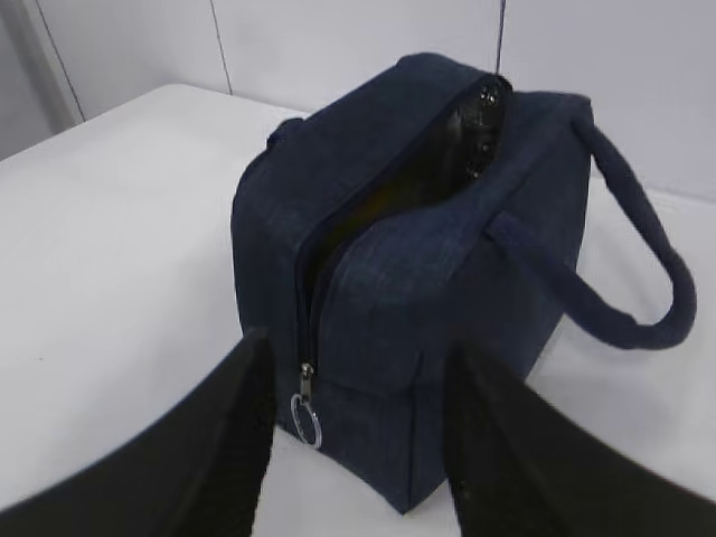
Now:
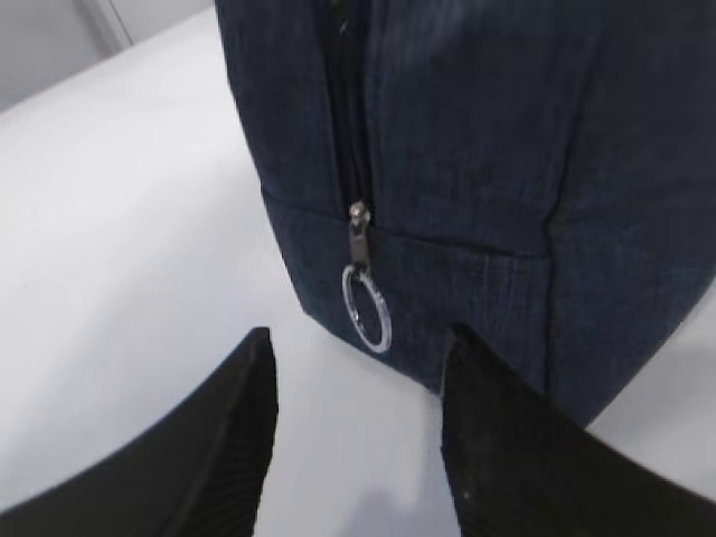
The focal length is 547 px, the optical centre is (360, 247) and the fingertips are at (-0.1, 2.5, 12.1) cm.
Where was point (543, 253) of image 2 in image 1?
[408, 401]
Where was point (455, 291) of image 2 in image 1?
[361, 418]
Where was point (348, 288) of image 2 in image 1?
[294, 406]
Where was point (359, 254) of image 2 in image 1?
[305, 390]
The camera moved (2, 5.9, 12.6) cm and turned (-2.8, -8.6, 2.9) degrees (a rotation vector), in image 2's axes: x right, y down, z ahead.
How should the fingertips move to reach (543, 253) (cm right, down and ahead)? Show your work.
In image 1: (408, 401)
Lens distortion: small
Corrected for the turn = (408, 401) rotated by (2.8, 8.6, -2.9) degrees = (499, 371)
Parallax in y = 371 - 253 = 118 px
Pixels from centre = 371 - 247 = 124 px
Depth = (focal length * move down - pixels from centre * move ahead) / parallax = (547 * 5.9 - 124 * 12.6) / 118 = (3227.3 - 1562.4) / 118 = 1664.9 / 118 = 14.1 cm
Right of the camera = (x - centre x) * depth / focal length = (543 - 360) * 14.1 / 547 = 4.7 cm
Down from the camera = (y - centre y) * depth / focal length = (253 - 247) * 14.1 / 547 = 0.2 cm
From the fingertips = (right, down, depth) - fingertips = (4.7, 0.2, 14.1) - (-0.1, 2.5, 12.1) = (4.8, -2.3, 2.0) cm
Between the fingers? no
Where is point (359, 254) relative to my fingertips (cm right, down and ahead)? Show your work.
In image 1: (305, 390)
Lens distortion: small
Corrected for the turn = (305, 390) rotated by (2.8, 8.6, -2.9) degrees = (394, 362)
Parallax in y = 362 - 254 = 108 px
Pixels from centre = 362 - 247 = 115 px
Depth = (focal length * move down - pixels from centre * move ahead) / parallax = (547 * 5.9 - 115 * 12.6) / 108 = (3227.3 - 1449) / 108 = 1778.3 / 108 = 16.5 cm
Right of the camera = (x - centre x) * depth / focal length = (359 - 360) * 16.5 / 547 = 0.0 cm
Down from the camera = (y - centre y) * depth / focal length = (254 - 247) * 16.5 / 547 = 0.2 cm
From the fingertips = (right, down, depth) - fingertips = (0.0, 0.2, 16.5) - (-0.1, 2.5, 12.1) = (0.1, -2.3, 4.4) cm
Between the fingers? no
